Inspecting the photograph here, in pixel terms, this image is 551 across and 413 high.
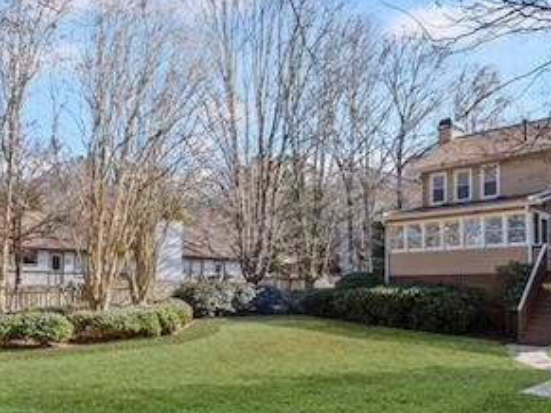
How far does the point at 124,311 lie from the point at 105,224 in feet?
8.68

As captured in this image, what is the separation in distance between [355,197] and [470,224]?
9350 millimetres

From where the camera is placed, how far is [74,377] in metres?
8.60

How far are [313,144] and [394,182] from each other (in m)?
6.15

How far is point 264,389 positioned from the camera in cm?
794

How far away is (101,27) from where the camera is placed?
1564 centimetres

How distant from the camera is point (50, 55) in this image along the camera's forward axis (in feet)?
47.6

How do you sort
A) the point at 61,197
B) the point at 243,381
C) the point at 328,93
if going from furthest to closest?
the point at 328,93, the point at 61,197, the point at 243,381

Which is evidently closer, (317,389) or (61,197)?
(317,389)

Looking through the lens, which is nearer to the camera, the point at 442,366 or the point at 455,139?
the point at 442,366

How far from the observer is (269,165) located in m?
23.4

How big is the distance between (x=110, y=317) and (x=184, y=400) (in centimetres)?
728

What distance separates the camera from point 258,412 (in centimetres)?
669

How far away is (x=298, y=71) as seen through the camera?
2272 cm

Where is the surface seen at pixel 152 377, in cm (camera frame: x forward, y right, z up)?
(859, -174, -242)

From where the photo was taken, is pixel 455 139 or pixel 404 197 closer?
pixel 455 139

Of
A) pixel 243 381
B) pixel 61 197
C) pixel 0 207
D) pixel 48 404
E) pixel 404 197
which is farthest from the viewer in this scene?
pixel 404 197

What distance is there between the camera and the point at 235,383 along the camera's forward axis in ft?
27.2

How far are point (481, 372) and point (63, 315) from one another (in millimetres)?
9011

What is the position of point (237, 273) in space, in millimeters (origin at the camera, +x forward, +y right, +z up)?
(43322, -2653, -4759)

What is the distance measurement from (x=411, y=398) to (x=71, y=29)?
31.5 feet

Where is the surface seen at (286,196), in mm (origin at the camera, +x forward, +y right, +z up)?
(25672, 450, 353)

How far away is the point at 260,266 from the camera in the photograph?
23.0 meters
